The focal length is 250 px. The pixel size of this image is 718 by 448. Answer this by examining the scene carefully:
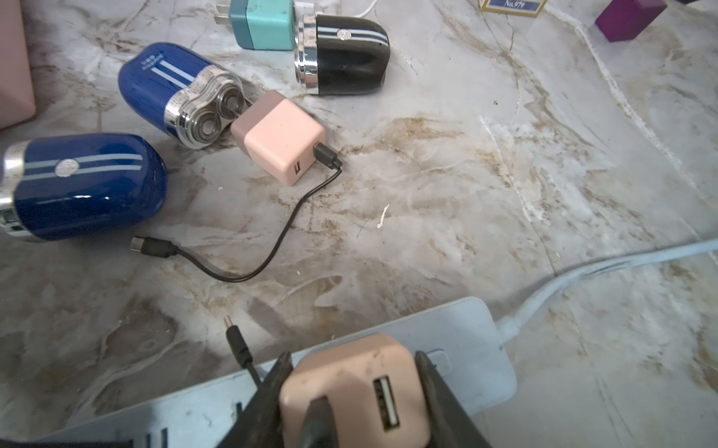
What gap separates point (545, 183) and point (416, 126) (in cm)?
10.4

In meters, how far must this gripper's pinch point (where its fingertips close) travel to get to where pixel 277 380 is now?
0.032

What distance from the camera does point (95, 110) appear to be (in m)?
0.181

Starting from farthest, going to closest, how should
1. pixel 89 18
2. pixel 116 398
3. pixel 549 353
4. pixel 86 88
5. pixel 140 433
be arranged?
pixel 89 18 > pixel 86 88 > pixel 549 353 > pixel 116 398 > pixel 140 433

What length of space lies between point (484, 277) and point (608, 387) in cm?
8.4

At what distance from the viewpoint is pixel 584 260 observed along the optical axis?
0.167m

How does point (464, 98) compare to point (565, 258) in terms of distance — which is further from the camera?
point (464, 98)

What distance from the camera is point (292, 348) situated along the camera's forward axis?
0.138m

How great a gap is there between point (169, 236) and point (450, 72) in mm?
245

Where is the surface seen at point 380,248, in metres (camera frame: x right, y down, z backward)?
(0.018, 0.016, -0.160)

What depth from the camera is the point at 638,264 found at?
16.8 cm

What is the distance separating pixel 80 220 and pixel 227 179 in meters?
0.074

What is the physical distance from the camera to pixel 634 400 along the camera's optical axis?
0.460 feet

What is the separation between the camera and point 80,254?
14.7cm

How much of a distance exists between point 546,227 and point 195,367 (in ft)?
0.757

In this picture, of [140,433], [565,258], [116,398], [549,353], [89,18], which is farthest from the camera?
[89,18]

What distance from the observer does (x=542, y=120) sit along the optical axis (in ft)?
0.680

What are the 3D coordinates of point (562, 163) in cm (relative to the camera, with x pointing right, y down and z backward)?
(16.2, -4.2, -19.3)

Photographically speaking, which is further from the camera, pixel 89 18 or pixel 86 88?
pixel 89 18

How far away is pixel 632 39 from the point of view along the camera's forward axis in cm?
25.1

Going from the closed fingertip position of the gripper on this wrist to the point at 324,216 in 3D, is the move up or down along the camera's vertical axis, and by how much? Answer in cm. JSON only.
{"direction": "up", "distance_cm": 5.4}

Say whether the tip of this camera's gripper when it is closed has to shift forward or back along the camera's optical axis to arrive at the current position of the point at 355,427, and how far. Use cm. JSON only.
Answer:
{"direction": "back", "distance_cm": 3.1}

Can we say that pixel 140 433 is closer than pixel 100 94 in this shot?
Yes

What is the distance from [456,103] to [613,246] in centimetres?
14.7

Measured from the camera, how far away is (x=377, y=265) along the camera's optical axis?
157mm

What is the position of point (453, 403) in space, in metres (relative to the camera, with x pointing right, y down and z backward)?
(0.025, 0.043, -0.063)

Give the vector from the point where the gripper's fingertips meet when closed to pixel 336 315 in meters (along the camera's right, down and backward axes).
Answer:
(-0.010, 0.000, -0.050)
